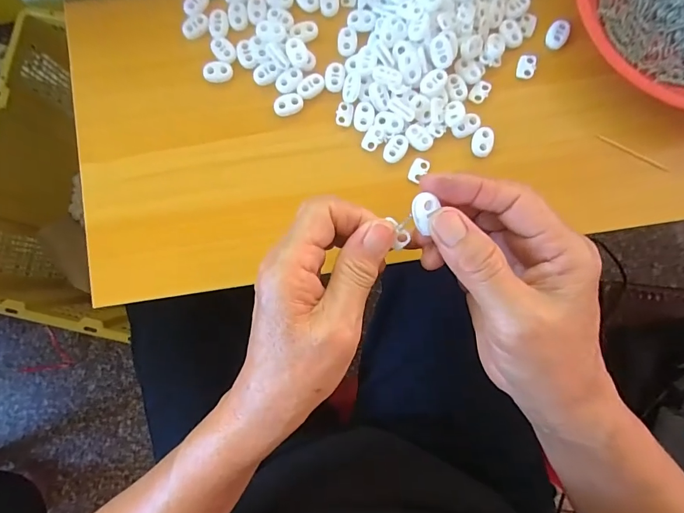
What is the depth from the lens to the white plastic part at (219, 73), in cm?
30.8
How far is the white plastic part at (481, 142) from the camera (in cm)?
30.1
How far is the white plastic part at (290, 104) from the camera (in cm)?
30.6
